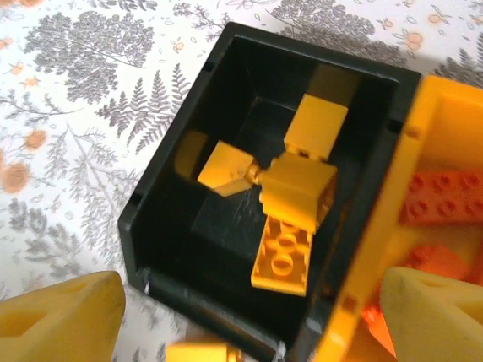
the small yellow plastic brick at (x=282, y=261) grip opening	3.1 centimeters
